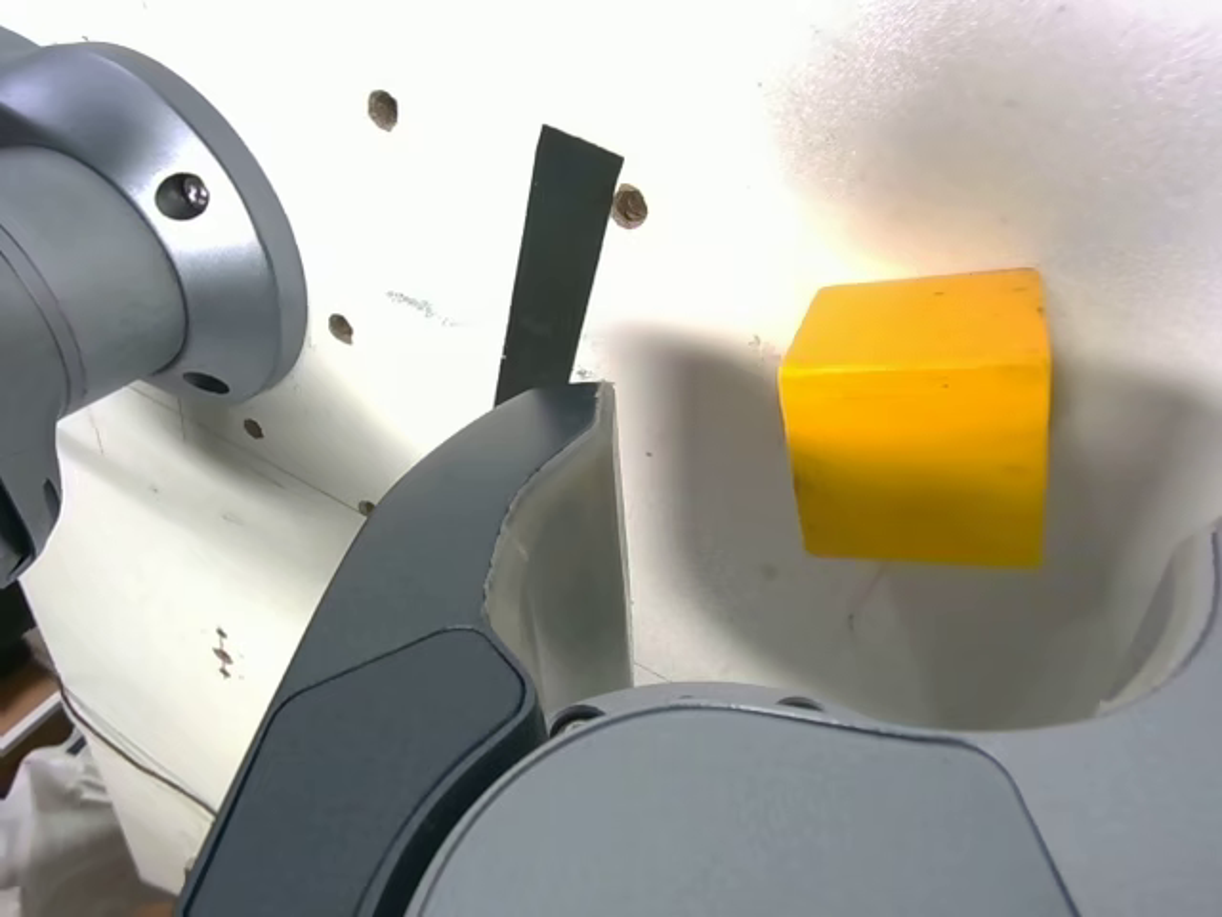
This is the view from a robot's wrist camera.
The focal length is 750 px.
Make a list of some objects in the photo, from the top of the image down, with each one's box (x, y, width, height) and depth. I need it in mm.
- black tape strip: [495, 126, 127, 279], 166 mm
- yellow cube: [779, 269, 271, 298], 119 mm
- white plastic bag: [0, 743, 153, 174], 795 mm

